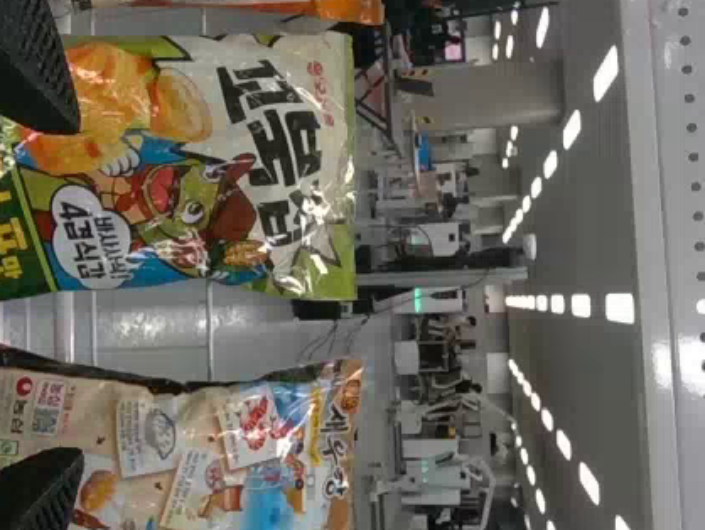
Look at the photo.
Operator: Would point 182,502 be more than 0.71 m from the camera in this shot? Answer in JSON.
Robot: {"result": false}
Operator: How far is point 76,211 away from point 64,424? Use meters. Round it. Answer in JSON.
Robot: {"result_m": 0.10}
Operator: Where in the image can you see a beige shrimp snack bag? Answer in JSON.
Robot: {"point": [174, 503]}
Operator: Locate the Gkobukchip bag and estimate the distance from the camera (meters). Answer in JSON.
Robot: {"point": [157, 166], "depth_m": 0.33}
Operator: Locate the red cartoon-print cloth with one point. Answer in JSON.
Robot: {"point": null}
